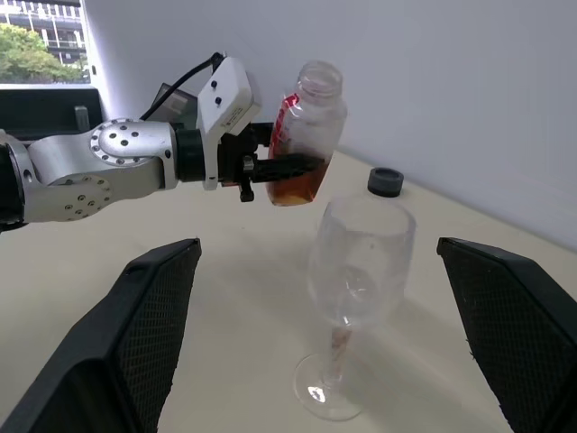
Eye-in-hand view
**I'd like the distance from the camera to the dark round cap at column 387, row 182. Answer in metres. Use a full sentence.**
From the viewpoint of this photo, the dark round cap at column 387, row 182 is 0.621 metres away.

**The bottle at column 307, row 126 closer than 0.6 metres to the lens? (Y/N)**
Y.

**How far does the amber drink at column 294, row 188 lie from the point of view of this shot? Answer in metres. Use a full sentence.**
Seen from the camera, the amber drink at column 294, row 188 lies at a depth of 0.358 metres.

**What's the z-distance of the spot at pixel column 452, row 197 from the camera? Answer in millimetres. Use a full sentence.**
The z-distance from the camera to the spot at pixel column 452, row 197 is 645 millimetres.

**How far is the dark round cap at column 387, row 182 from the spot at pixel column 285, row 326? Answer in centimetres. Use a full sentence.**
The estimated distance from the spot at pixel column 285, row 326 to the dark round cap at column 387, row 182 is 36.0 centimetres.

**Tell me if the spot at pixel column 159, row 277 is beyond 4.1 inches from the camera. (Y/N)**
N.

